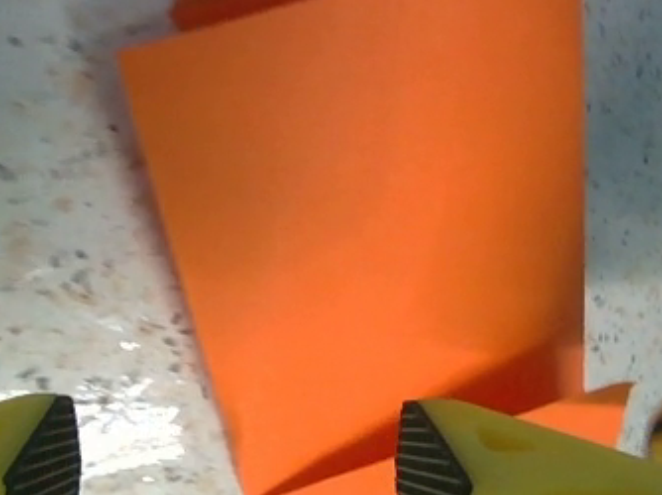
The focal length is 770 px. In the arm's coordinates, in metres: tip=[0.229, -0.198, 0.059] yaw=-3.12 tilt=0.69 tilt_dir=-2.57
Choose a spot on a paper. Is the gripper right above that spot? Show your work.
Paper: at (387, 210)
Going straight down, the gripper lands at: (72, 314)
Error right in the picture ~ 0.056 m
Error up in the picture ~ 0.015 m
Picture right, in the arm's axes = (cos(yaw), sin(yaw)) = (cos(-3.12), sin(-3.12)) = (-1.000, -0.022)
Picture up, in the arm's axes = (-sin(yaw), cos(yaw)) = (0.022, -1.000)
Move = error right * picture right + error up * picture up = 0.056 * (-1.000, -0.022) + 0.015 * (0.022, -1.000) = (-0.056, -0.016) m
New position = tip + move = (0.229, -0.198) + (-0.056, -0.016) = (0.173, -0.214) m
Distance to move = sqrt((-0.056)**2 + (-0.016)**2) = 0.058 m
Lined up (within 0.02 m)? 0.058 >= 0.02, so no
